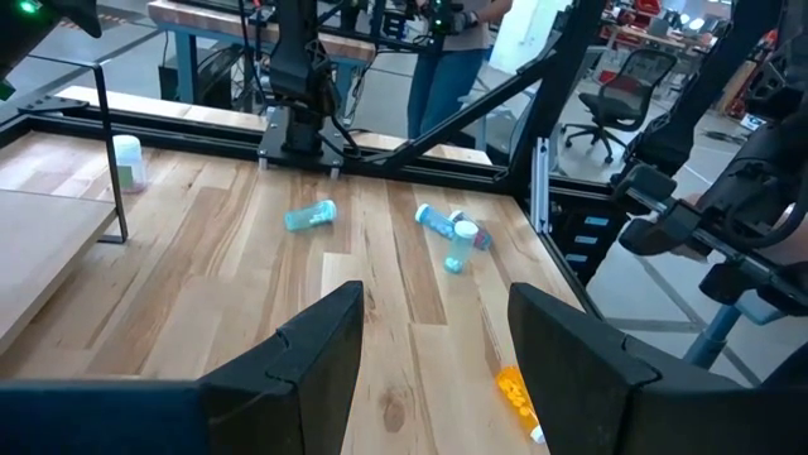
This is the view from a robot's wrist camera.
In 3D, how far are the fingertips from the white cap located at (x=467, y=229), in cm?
36.8
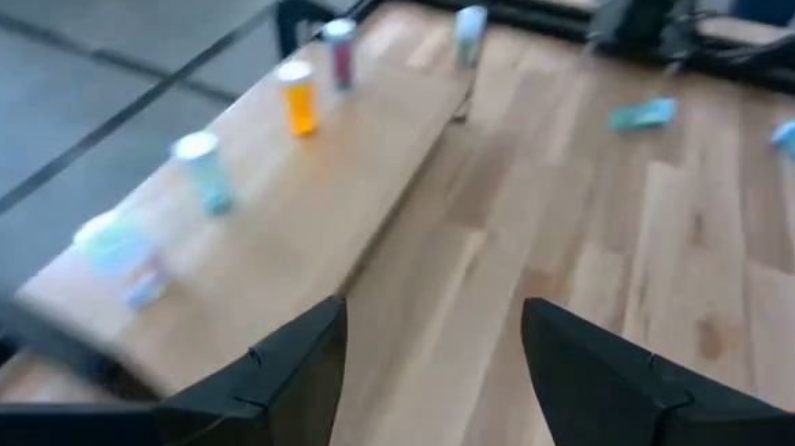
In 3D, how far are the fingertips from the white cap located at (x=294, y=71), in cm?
32.0
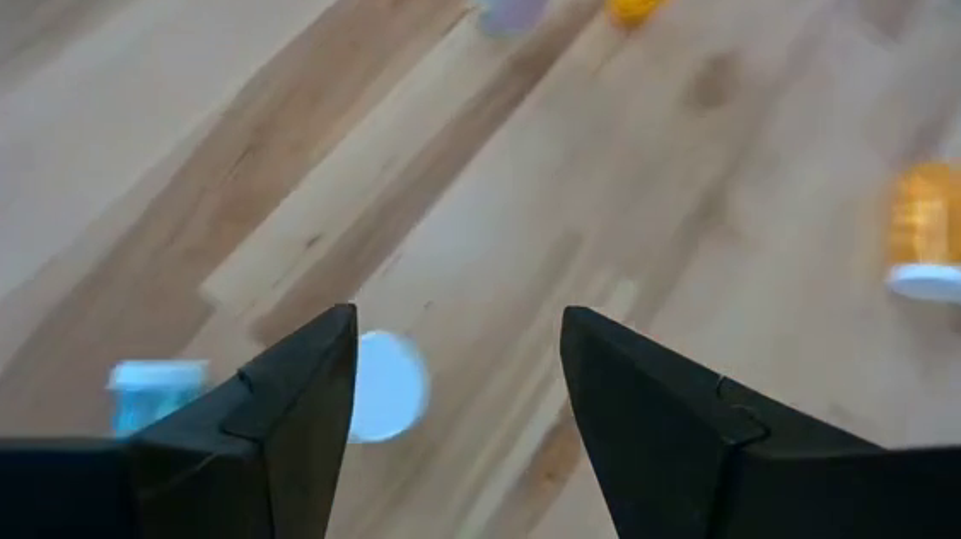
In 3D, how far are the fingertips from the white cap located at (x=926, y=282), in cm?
24.7
